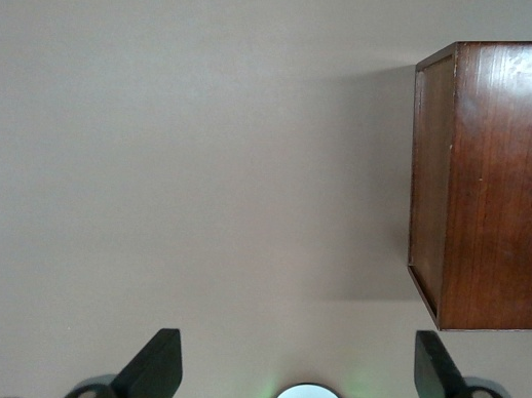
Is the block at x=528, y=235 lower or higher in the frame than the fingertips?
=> higher
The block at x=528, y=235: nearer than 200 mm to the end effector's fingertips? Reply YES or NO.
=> NO
